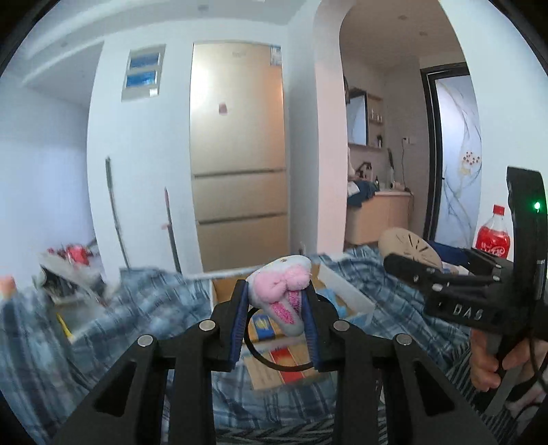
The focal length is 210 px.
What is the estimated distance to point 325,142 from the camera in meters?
1.264

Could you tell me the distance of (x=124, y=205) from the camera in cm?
131.8

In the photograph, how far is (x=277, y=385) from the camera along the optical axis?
7.31 inches

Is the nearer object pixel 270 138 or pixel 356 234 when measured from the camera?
pixel 270 138

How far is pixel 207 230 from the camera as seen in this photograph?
1097mm

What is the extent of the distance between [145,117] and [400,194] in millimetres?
2177

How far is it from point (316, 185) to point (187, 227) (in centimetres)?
100.8

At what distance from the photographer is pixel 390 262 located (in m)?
0.157

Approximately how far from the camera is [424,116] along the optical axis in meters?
1.440

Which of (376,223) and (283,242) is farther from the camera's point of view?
(376,223)

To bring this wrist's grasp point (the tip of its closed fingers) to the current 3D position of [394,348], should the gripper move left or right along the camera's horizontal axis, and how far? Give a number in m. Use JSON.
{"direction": "right", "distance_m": 0.045}

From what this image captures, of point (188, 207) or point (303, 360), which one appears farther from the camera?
point (188, 207)

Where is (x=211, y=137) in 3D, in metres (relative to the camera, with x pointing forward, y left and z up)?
(0.972, 0.321, 0.482)

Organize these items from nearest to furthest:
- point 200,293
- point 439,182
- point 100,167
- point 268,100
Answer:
point 200,293 → point 268,100 → point 100,167 → point 439,182

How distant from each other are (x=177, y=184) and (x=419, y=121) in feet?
7.563

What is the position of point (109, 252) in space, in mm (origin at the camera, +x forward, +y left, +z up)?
(1350, 1367, -181)

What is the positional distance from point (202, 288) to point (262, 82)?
1099 millimetres

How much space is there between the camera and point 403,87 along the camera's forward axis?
155.1 cm

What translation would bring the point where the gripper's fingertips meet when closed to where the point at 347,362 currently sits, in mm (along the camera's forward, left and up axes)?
(-75, -24, -8)

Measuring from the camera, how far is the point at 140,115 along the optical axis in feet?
3.860

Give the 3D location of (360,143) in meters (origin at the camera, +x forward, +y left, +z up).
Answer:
(1.830, -0.855, 0.864)

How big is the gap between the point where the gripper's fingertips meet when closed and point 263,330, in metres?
0.190

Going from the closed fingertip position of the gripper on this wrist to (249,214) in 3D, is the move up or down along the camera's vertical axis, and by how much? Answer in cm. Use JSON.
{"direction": "up", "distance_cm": 12.5}

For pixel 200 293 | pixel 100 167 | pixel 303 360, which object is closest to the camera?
pixel 303 360

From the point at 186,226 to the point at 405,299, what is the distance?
5.011ft

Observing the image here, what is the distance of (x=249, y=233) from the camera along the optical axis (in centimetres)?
117.8

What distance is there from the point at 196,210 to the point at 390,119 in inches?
86.86
